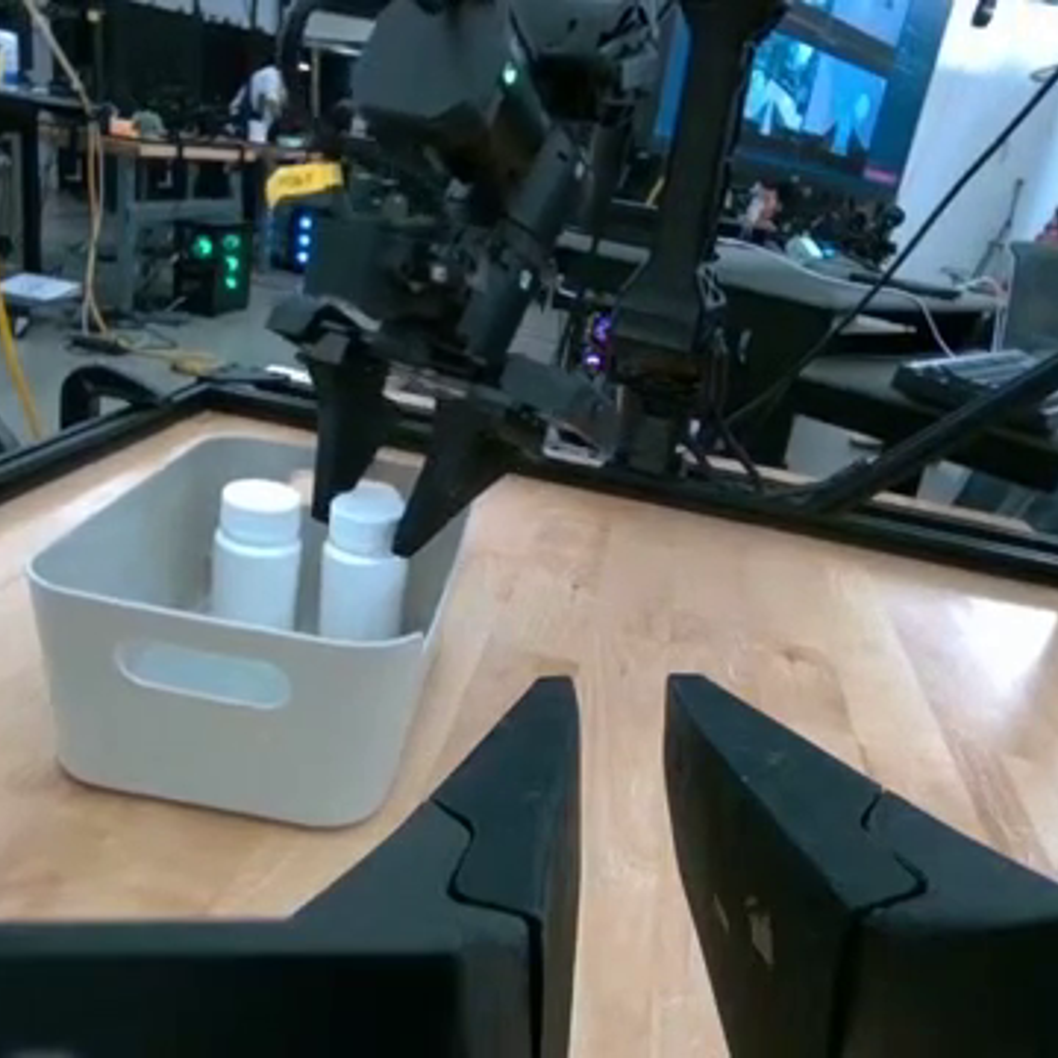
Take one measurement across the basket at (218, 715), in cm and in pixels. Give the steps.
True size ~ 13.5 cm
Edges: (30, 582), (430, 662)
Apparent size = sqrt((430 - 30)**2 + (662 - 582)**2) = 408 px
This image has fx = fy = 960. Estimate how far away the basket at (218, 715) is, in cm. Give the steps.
Depth = focal length * true size / apparent size = 960 * 13.5 / 408 = 31.8 cm
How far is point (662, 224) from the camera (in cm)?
67.9
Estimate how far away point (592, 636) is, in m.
0.52
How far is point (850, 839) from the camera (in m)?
0.07
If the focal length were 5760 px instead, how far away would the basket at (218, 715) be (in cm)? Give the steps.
Depth = focal length * true size / apparent size = 5760 * 13.5 / 408 = 190.6 cm
